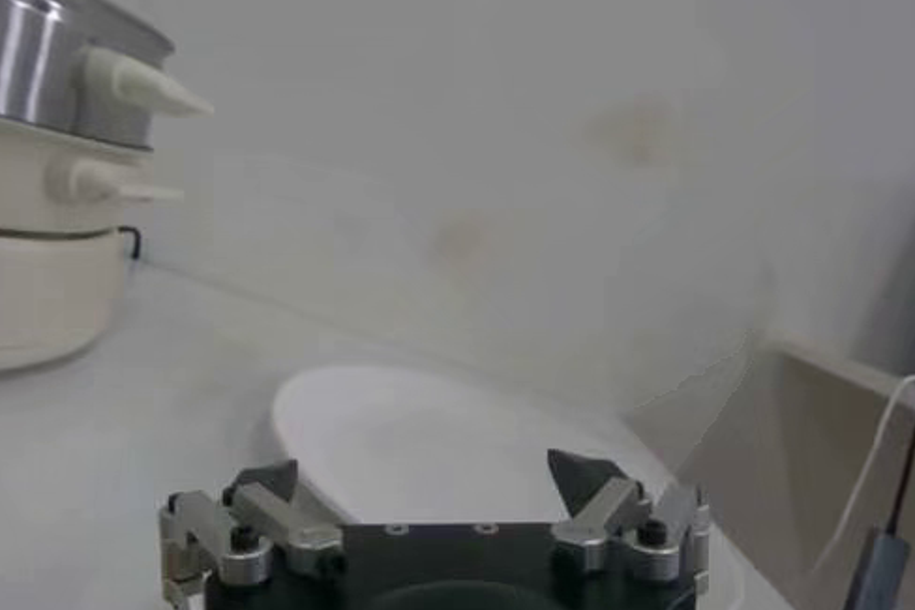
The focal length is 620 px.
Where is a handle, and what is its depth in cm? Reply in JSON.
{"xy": [137, 83], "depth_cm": 33.4}
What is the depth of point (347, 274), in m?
0.737
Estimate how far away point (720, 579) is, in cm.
36.4
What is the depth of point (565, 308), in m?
0.740
